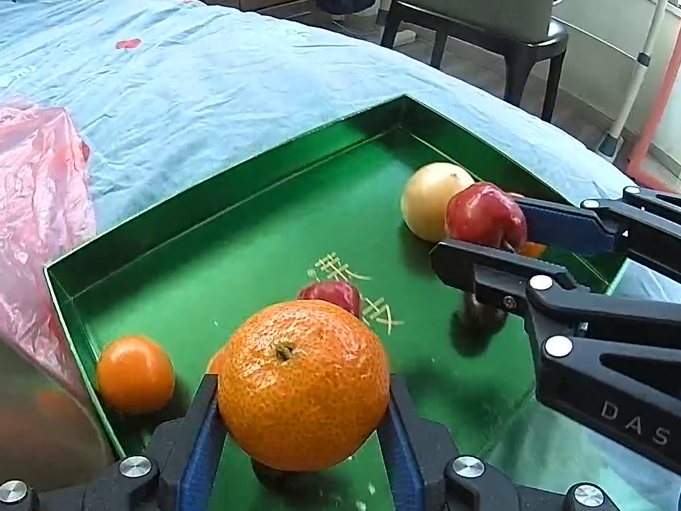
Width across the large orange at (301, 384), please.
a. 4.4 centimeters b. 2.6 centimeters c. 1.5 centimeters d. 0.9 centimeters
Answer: a
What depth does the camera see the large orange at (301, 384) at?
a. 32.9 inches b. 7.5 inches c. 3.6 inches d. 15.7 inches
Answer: c
